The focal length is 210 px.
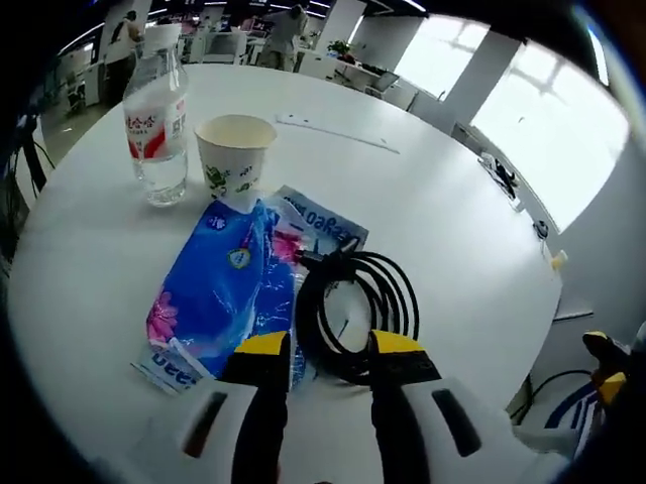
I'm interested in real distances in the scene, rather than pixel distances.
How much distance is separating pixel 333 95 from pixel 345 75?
3.03m

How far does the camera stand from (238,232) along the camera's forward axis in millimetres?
153

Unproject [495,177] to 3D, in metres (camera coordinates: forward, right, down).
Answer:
(1.013, 1.059, -0.397)

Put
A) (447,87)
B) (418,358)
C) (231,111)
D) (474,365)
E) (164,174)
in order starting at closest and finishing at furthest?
(418,358) < (164,174) < (474,365) < (231,111) < (447,87)

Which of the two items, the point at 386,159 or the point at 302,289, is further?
the point at 386,159

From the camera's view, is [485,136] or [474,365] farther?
[485,136]

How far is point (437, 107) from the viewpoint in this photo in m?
1.32

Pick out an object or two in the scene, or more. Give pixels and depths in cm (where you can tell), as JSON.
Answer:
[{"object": "clear plastic water bottle", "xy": [154, 129]}, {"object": "coiled black cable", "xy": [355, 307]}, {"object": "flat blue-and-white packet", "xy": [321, 218], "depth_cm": 20.3}, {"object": "white paper cup", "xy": [235, 160], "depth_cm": 14.6}, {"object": "blue plastic tissue pack", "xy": [227, 297], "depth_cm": 11.8}]

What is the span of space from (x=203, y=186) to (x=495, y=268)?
0.52 metres

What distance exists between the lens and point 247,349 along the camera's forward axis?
8.5cm

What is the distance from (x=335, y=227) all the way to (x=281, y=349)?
0.441 feet

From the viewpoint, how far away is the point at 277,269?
161 mm

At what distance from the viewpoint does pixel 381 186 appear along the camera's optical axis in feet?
1.08

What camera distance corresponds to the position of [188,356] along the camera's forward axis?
0.285 feet

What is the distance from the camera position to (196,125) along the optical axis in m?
0.27

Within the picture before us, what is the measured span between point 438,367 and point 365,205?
22.4 centimetres

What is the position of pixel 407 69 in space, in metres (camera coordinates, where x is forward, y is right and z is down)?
(2.971, 1.533, -3.370)

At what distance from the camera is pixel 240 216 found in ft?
0.53
